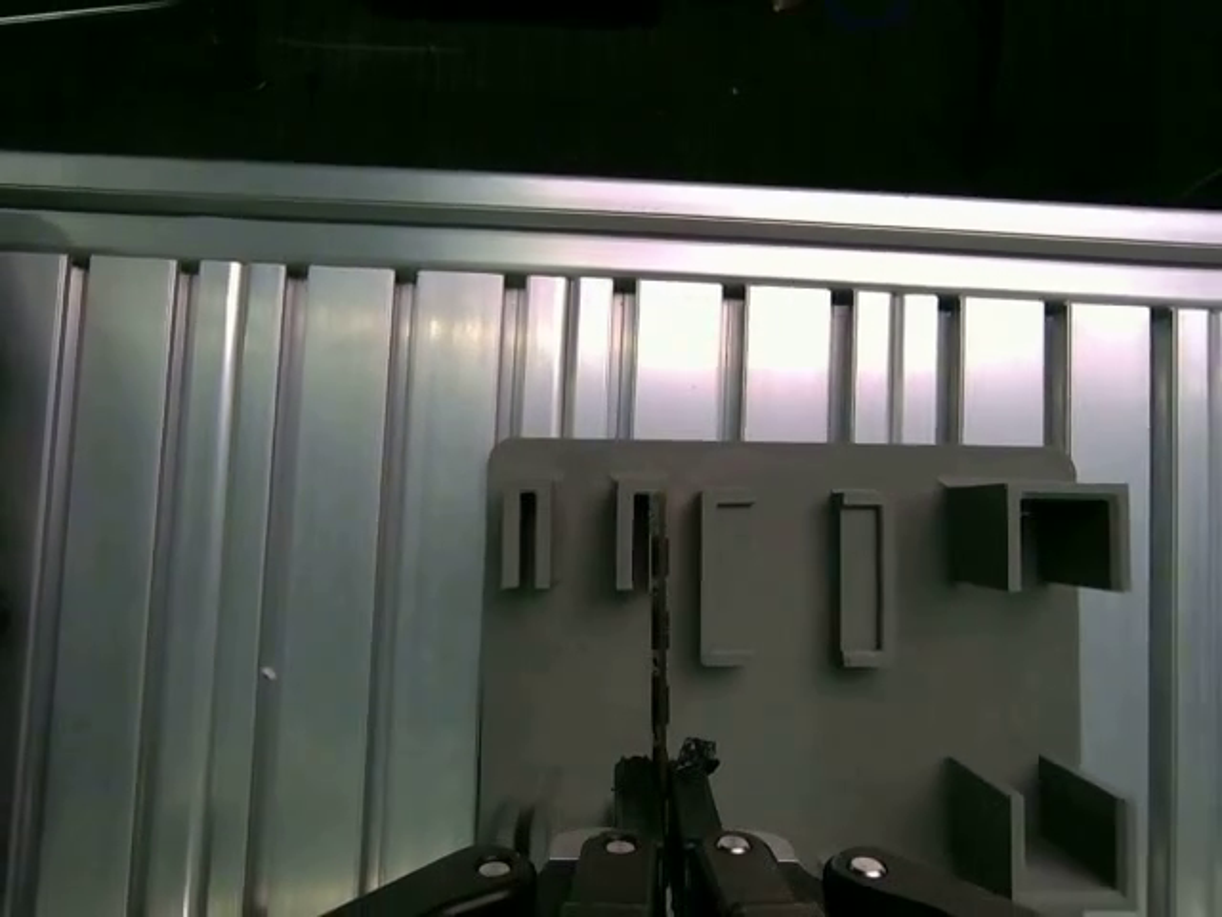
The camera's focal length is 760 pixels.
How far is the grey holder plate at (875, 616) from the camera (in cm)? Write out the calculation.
Actual span ~ 20.7 cm
Opposite edges: (483, 668), (1077, 679)
Span in the image = sqrt((1077 - 483)**2 + (679 - 668)**2) = 594 px
Distance from the camera = focal length * actual span / span in the image = 760 * 20.7 / 594 = 26.5 cm
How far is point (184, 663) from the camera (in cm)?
26.2
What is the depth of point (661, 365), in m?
0.271
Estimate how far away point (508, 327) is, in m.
0.272
